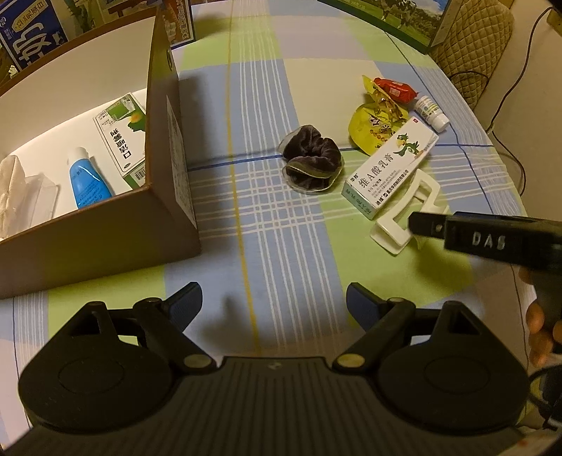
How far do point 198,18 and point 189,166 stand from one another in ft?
1.21

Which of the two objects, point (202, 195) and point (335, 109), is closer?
point (202, 195)

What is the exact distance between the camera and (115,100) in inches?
10.95

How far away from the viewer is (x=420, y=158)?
0.733ft

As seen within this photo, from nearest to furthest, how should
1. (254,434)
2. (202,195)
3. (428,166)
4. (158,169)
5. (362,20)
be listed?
(254,434), (158,169), (202,195), (428,166), (362,20)

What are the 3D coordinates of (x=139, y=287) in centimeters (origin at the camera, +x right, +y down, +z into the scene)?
(-11.8, 5.7, 19.9)

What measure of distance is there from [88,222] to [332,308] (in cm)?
18.3

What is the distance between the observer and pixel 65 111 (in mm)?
251

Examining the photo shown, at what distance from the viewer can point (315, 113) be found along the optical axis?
279 mm

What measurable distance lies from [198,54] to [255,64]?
0.09 m

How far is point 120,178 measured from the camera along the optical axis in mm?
235

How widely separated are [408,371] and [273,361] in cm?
3.5

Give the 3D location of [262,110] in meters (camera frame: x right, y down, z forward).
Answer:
(-0.016, -0.126, 0.277)

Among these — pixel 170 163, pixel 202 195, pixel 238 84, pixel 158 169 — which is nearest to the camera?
pixel 158 169

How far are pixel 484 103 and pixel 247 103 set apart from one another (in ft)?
2.90

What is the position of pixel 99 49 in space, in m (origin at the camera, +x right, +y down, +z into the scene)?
(-0.204, -0.200, 0.200)

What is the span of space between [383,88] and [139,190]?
1.010ft

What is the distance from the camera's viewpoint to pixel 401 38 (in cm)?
36.7

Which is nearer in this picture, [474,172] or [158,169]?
[158,169]

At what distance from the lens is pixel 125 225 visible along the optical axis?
4.94 inches

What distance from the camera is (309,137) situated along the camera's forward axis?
22.8 cm

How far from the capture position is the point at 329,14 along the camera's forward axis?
0.40 metres

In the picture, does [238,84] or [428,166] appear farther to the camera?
[238,84]
